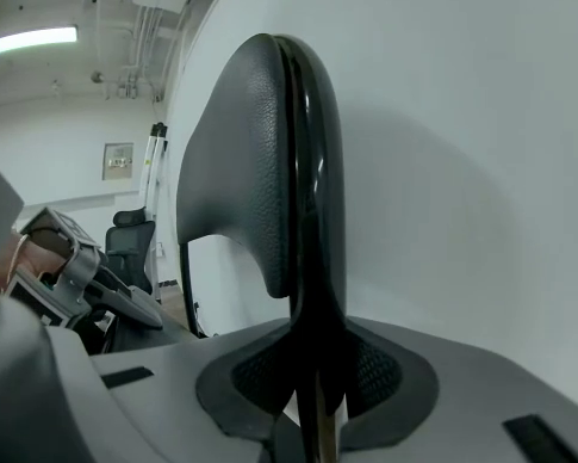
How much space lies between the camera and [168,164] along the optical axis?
152.2cm

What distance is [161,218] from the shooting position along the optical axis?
2231 mm

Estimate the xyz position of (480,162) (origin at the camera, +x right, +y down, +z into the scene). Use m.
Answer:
(0.141, -0.052, 0.084)

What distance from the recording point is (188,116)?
757mm

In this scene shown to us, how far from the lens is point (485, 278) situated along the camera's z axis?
0.091 meters

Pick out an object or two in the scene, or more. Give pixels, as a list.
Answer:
- backrest [281, 158]

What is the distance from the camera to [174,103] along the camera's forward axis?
127.1 centimetres

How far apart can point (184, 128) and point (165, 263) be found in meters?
2.381

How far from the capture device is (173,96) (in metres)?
1.387

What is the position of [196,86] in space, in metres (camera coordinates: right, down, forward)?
(-0.443, -0.637, 0.653)

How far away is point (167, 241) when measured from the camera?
7.439ft

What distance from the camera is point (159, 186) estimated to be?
1829mm
